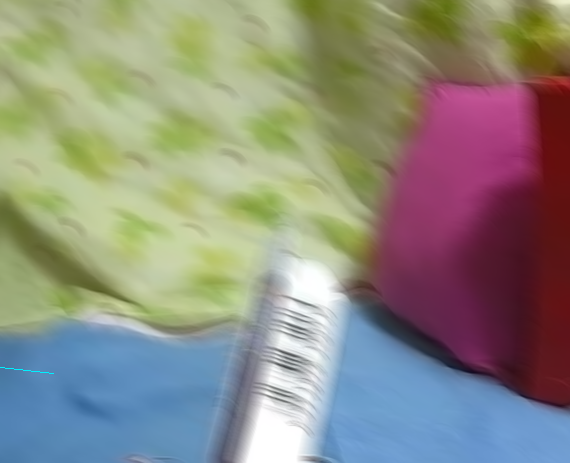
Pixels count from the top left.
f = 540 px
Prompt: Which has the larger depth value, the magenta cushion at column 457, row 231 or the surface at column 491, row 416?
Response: magenta cushion at column 457, row 231

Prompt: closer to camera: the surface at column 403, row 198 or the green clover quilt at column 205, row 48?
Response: surface at column 403, row 198

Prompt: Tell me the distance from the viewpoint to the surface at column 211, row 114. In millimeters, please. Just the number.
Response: 1099

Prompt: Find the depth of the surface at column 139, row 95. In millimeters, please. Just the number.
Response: 1079

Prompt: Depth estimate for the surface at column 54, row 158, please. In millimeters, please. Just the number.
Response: 1036

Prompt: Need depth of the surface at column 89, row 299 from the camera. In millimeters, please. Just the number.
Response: 1011

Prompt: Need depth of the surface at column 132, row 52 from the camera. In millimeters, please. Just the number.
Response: 1067

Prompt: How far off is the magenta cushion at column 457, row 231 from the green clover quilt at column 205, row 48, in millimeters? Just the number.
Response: 712

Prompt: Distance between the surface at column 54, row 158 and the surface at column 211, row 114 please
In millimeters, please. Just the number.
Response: 339

